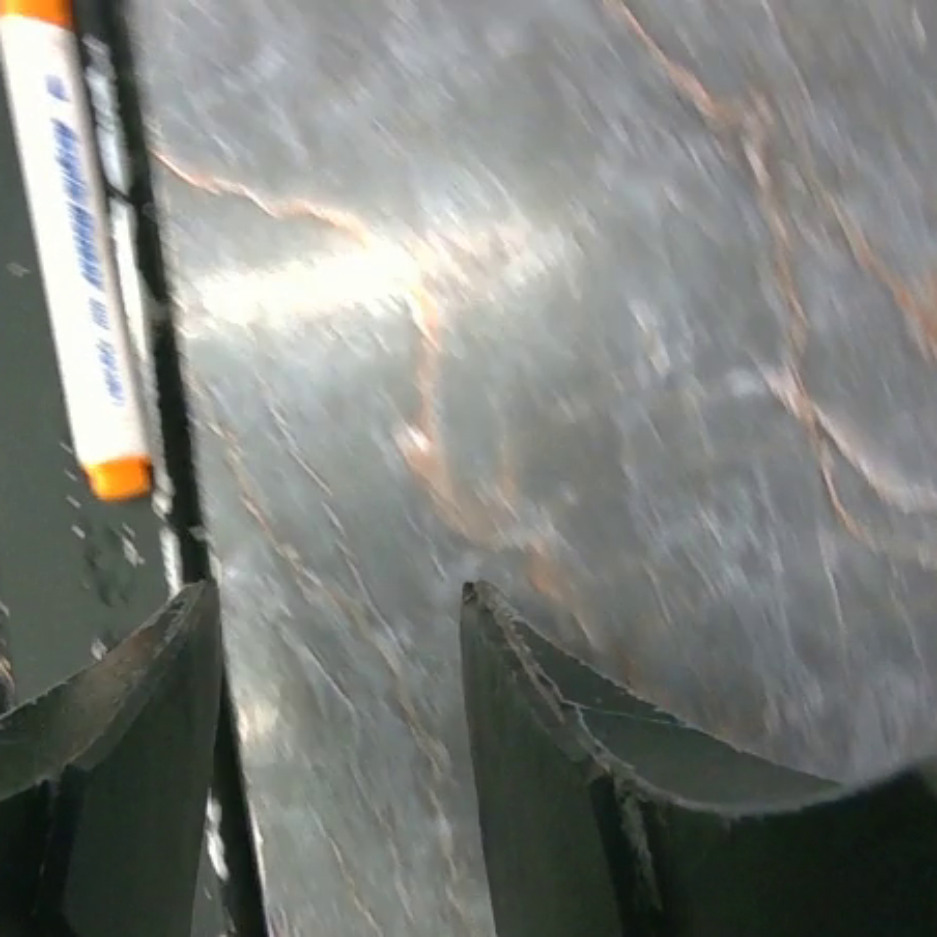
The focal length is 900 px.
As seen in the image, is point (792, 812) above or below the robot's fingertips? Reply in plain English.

In the image, point (792, 812) is below the robot's fingertips.

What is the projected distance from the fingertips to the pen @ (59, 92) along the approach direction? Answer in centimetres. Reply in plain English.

Depth-wise, along the approach, the pen @ (59, 92) lies in front of the fingers by 8.8 cm.

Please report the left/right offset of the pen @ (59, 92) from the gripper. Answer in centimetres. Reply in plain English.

Centering the tool tip on the pen @ (59, 92) calls for a sideways translation of 5.5 cm left.

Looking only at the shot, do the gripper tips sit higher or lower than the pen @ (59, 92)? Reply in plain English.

The gripper tips are lower in the shot.

